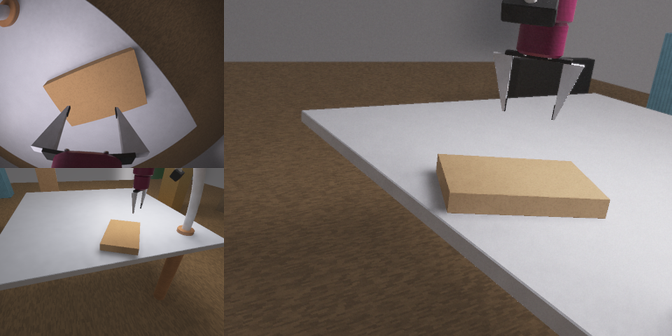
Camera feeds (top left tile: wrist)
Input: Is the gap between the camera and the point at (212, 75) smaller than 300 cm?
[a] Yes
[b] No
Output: a
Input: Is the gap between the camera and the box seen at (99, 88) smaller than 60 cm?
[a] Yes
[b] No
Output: a
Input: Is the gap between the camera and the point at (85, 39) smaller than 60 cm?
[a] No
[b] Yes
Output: b
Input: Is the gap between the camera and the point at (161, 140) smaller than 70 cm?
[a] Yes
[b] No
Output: a
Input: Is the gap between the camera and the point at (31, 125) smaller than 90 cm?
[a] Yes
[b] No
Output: a
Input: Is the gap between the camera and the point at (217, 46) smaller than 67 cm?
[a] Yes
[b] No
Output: b
